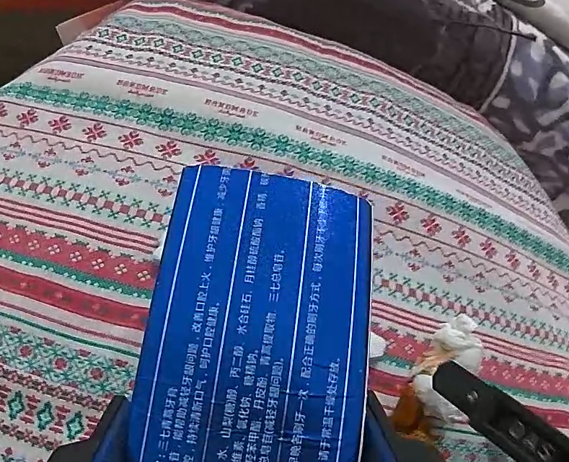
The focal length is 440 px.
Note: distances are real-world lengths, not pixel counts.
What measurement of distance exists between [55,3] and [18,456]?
1.666 feet

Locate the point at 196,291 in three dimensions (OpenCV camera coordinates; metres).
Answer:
(-0.022, 0.015, 0.111)

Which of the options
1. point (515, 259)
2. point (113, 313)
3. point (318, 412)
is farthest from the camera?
point (515, 259)

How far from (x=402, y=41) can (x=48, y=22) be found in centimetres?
43.5

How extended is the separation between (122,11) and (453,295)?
408 mm

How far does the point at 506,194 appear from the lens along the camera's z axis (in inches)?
15.71

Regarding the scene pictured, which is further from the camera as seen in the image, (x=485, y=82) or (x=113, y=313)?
(x=485, y=82)

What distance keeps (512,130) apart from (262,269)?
19.38 inches

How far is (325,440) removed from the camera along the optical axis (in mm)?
97

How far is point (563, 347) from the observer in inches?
12.57

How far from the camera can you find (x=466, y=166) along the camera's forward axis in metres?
0.39

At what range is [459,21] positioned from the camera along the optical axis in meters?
0.43

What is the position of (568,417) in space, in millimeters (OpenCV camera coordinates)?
(238, 141, 286)

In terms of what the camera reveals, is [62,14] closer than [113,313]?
No

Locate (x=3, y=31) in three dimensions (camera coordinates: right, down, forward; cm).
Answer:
(-38.7, -30.4, 49.7)

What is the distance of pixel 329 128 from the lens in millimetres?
356

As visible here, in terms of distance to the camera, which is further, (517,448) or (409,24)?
(409,24)

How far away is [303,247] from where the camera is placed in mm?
119

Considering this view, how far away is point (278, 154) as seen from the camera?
326 millimetres

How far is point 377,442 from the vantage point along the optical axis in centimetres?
9.5

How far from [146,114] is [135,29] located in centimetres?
12.5

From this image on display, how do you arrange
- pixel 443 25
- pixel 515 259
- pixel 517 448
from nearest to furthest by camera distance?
pixel 517 448 → pixel 515 259 → pixel 443 25

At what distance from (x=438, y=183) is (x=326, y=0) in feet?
0.77
